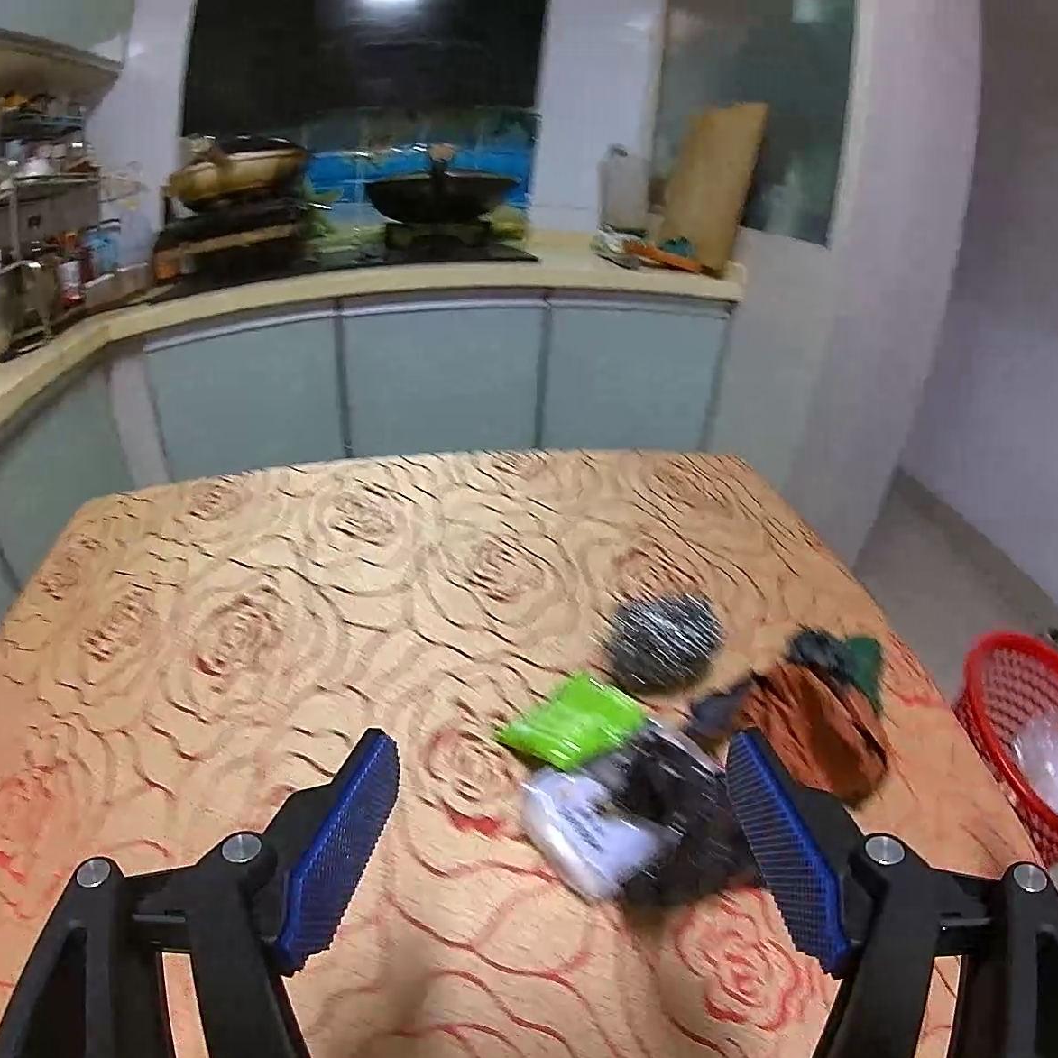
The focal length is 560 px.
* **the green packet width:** 1.9in.
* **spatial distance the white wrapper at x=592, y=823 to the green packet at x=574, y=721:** 1.8in.
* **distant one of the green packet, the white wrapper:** The green packet.
